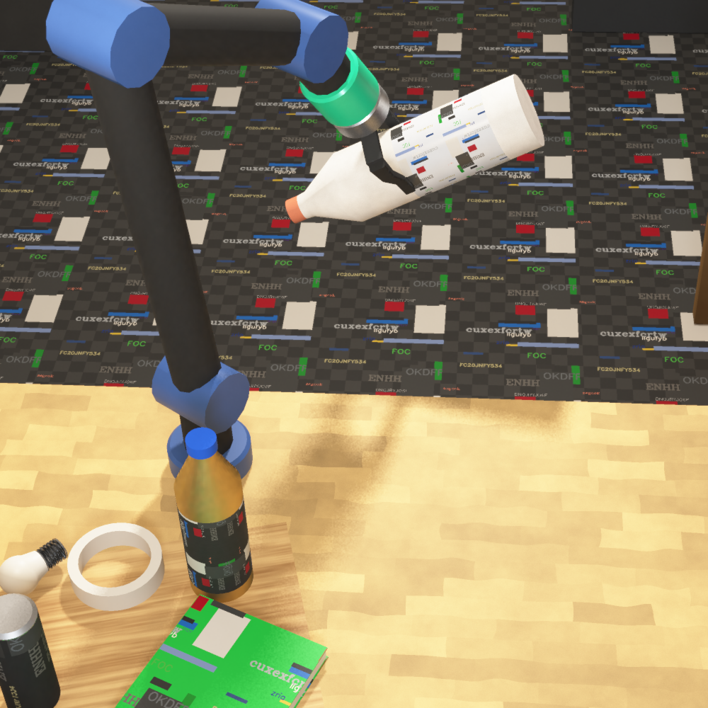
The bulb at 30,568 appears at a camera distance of 1.55 metres.
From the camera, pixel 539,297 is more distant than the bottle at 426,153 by 1.18 metres.
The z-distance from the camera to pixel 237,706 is 1.44 metres.
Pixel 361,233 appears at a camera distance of 3.06 metres.
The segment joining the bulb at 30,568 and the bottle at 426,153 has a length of 0.63 metres.
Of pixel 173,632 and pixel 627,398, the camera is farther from pixel 627,398.
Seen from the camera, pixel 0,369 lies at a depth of 2.80 metres.
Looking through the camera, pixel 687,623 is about 1.51 metres away.
